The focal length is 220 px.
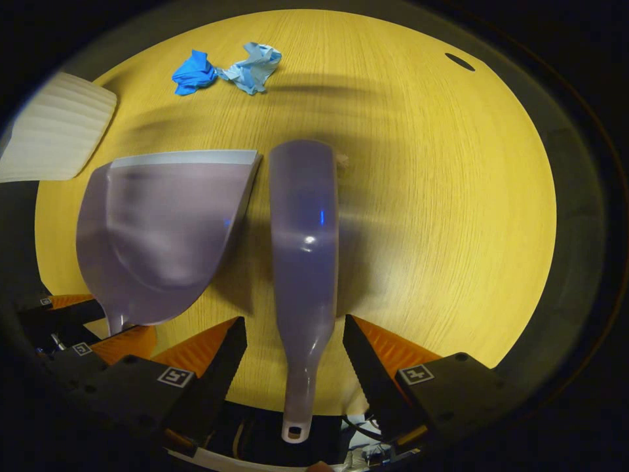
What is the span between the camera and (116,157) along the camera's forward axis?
142mm

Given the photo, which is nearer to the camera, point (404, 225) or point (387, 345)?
point (387, 345)

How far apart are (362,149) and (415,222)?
6.9 centimetres

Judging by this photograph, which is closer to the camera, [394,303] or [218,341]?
[218,341]

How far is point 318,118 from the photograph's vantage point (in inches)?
5.51

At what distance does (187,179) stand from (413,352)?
7.99 inches

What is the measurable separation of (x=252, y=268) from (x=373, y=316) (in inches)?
4.03

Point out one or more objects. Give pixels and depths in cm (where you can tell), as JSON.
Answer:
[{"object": "matching small broom", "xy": [303, 242]}, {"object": "dustpan", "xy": [162, 223], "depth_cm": 14.6}, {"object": "white bin", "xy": [50, 134]}]

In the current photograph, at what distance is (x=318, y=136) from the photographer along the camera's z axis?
14.1 cm

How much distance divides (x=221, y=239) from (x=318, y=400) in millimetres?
215

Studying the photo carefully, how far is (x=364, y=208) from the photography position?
0.476ft

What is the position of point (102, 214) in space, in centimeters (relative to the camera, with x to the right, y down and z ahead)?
(-20.9, -3.3, 13.7)

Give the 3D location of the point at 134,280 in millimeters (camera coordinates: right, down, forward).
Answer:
(-164, 42, 143)

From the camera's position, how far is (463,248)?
14.3 centimetres

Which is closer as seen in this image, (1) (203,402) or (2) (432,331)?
(1) (203,402)

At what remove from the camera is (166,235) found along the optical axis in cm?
14.7

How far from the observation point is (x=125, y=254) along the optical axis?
0.146 m

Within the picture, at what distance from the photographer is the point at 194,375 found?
0.058m
